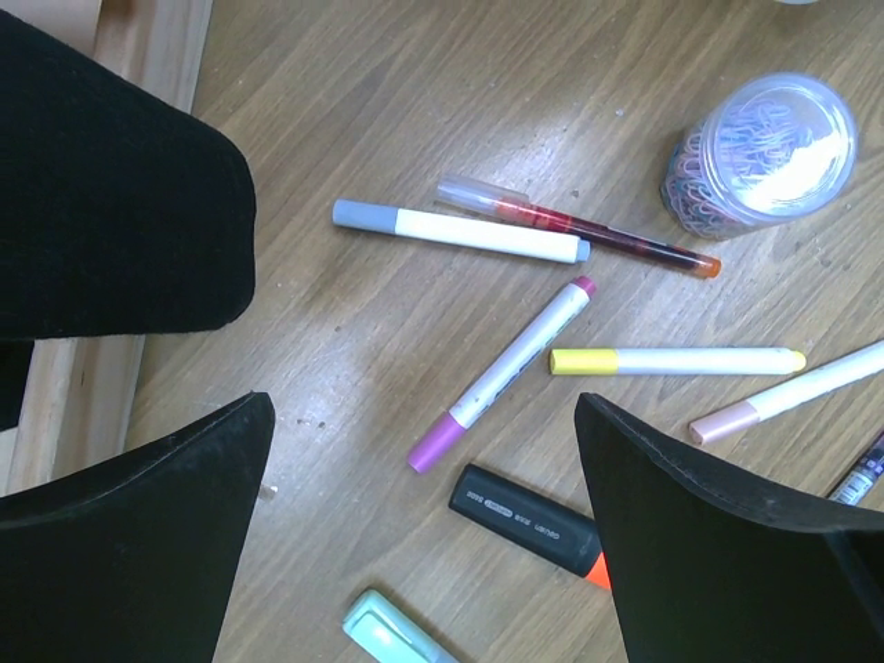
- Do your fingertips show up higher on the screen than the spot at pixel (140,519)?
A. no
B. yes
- B.
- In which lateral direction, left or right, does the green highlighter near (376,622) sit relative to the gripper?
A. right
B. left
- B.
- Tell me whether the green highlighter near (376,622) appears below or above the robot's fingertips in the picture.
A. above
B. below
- B.
